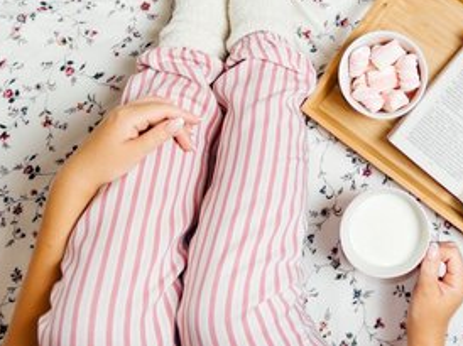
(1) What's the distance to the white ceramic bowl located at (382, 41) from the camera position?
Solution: About 119.7 centimeters
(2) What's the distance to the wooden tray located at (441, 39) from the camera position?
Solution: About 123.3 centimeters
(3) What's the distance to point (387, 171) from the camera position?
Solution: About 119.1 centimeters
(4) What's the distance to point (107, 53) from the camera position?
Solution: About 122.3 centimeters
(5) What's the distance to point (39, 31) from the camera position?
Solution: About 122.9 centimeters
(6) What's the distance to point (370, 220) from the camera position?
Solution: About 116.5 centimeters
